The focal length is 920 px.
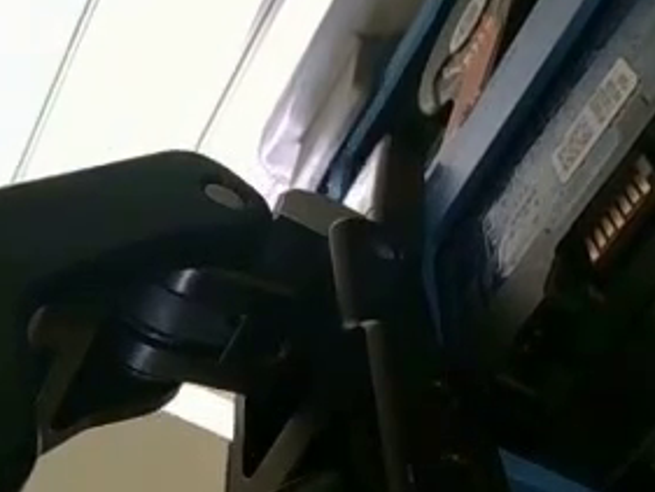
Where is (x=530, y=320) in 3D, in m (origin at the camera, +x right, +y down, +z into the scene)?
(0.022, 0.008, 0.100)

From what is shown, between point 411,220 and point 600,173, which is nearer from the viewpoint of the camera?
point 600,173

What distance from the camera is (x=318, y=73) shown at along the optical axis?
24.2 centimetres

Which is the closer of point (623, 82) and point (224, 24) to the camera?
point (623, 82)

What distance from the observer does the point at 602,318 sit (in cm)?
9.7

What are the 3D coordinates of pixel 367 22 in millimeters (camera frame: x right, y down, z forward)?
(11, -56, 235)

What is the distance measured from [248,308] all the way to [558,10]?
0.057 m

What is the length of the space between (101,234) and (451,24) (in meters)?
0.099

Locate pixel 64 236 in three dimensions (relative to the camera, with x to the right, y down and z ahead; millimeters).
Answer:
(-25, -1, 90)

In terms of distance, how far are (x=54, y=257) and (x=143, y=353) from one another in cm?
1.7

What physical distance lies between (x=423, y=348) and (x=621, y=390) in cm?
2.3

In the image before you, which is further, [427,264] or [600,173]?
[427,264]

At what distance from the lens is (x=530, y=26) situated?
0.128 meters

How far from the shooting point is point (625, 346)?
0.095m

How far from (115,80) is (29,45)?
2.3 cm

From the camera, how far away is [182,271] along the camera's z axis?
0.326ft

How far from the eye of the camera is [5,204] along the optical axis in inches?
3.59

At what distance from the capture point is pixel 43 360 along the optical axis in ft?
0.293

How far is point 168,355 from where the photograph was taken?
101 mm

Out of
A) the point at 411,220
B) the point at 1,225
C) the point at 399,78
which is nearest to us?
the point at 1,225

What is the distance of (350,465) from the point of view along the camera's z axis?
84mm

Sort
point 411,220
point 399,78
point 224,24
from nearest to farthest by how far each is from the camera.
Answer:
point 411,220, point 399,78, point 224,24

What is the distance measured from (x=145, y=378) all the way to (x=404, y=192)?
0.183ft
